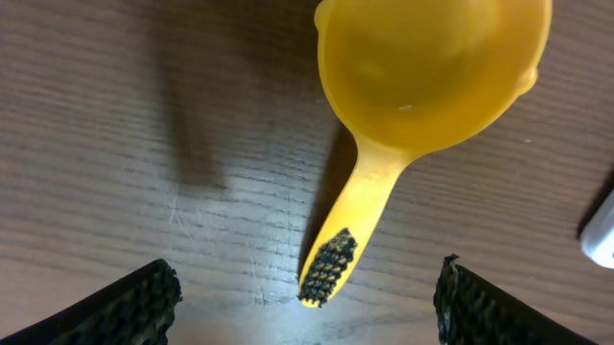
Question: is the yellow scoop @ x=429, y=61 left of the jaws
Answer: No

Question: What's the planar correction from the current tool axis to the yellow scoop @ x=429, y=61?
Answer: 4.6 centimeters right / 5.8 centimeters up

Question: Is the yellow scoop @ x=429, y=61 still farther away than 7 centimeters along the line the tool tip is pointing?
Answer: No

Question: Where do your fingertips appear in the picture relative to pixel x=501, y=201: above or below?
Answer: Below

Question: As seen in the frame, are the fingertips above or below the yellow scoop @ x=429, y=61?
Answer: Below

